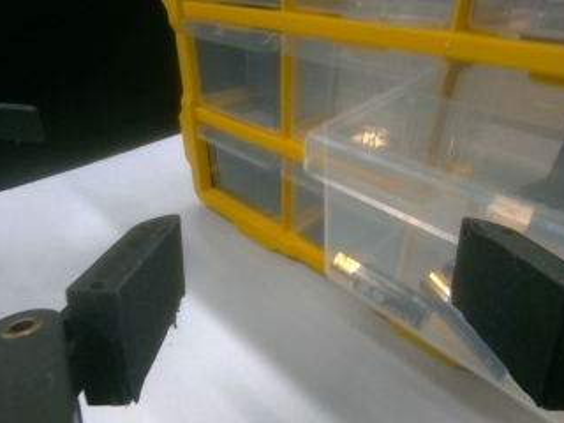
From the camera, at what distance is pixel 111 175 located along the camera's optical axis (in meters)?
0.512

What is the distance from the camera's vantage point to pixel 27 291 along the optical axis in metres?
0.339

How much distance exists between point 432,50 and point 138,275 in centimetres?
19.4

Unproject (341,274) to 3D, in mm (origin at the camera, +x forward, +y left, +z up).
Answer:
(177, -27, -29)

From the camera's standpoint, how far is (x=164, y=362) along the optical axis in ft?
0.916

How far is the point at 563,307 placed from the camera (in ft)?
0.213

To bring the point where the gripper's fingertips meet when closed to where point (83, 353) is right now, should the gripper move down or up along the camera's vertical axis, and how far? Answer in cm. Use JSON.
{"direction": "down", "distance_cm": 1.8}

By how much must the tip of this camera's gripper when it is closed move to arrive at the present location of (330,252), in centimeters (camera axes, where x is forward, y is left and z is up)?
(6.3, -1.3, -1.2)

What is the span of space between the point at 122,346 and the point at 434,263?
104 mm

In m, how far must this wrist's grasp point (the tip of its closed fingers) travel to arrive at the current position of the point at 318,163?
0.039

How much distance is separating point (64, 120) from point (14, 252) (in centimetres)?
20.1

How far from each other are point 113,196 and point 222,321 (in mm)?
251

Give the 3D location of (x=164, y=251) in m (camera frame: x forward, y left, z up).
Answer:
(0.085, 0.026, -0.009)

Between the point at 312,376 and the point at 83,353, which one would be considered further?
the point at 312,376

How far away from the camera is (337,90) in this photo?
0.267 metres

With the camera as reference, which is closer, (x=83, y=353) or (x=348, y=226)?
(x=83, y=353)

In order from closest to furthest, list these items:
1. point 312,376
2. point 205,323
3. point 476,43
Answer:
1. point 476,43
2. point 312,376
3. point 205,323

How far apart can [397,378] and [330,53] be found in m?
0.225

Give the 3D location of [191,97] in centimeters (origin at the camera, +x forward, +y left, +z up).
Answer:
(37.9, 9.0, 11.3)

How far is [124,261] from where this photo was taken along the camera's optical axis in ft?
0.243

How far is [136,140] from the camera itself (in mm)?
585

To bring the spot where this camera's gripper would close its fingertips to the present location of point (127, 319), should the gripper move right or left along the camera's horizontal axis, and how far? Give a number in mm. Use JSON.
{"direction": "left", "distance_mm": 37}

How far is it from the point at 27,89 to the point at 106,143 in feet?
0.388

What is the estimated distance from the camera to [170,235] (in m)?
0.088

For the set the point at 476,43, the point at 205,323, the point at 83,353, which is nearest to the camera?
the point at 83,353

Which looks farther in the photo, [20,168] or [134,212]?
[20,168]

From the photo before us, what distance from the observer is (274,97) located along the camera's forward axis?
12.29 inches
